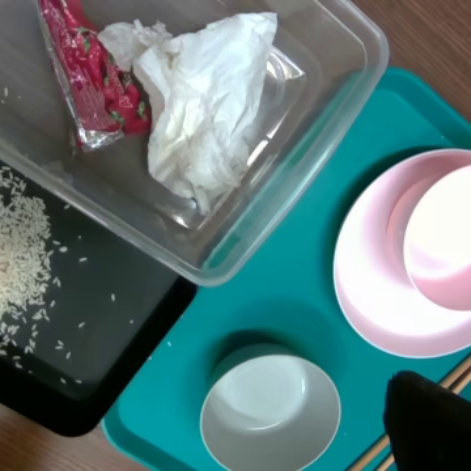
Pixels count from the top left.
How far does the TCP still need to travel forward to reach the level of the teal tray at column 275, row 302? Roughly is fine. Around 25 centimetres.
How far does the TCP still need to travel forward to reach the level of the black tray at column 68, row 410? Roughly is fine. Around 20 centimetres.
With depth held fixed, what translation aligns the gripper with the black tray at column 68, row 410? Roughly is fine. 11 centimetres left, 24 centimetres down.
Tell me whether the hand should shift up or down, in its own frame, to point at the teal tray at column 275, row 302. Down.
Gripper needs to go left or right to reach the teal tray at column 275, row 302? Right.
